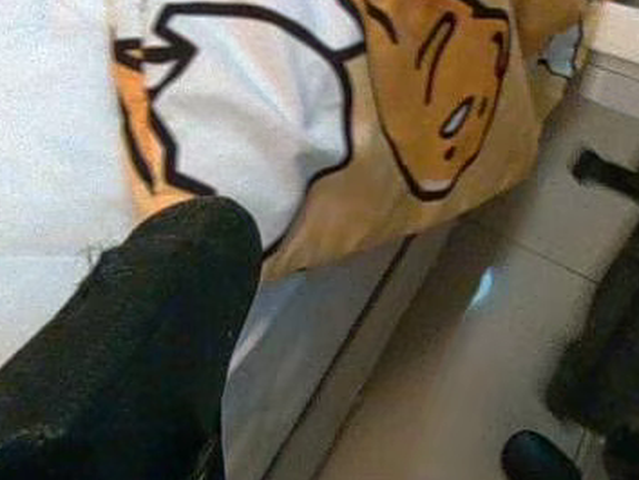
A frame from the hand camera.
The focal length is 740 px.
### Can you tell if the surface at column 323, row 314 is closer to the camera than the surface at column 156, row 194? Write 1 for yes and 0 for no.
0

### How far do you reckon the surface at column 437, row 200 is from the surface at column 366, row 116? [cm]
9

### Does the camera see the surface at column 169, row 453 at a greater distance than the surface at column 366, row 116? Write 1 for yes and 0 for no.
0

